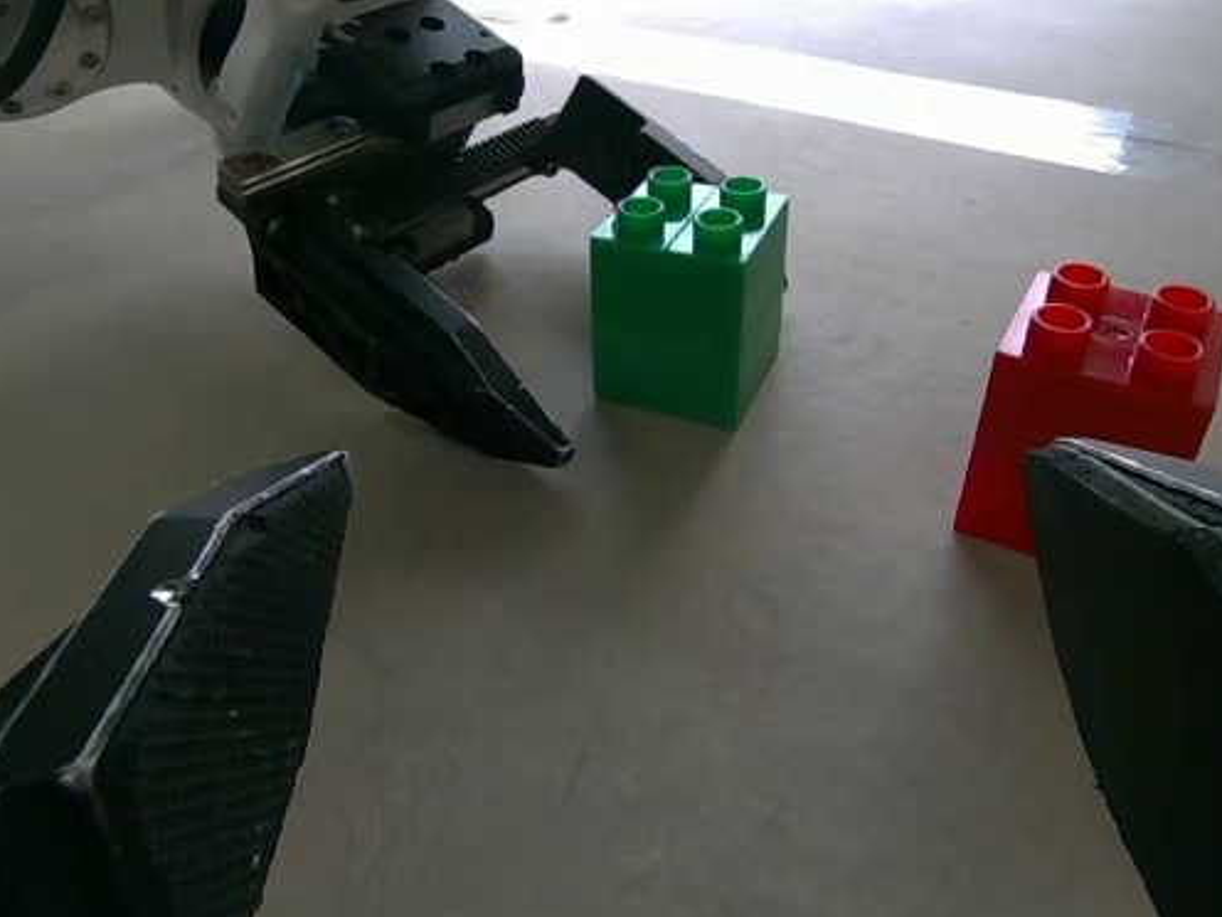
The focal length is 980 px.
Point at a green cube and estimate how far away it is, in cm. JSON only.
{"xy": [688, 260], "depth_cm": 19.2}
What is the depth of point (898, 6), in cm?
44.1
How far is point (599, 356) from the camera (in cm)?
21.3
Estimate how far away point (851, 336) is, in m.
0.232
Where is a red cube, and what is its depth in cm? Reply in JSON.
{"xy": [1104, 361], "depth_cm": 16.2}
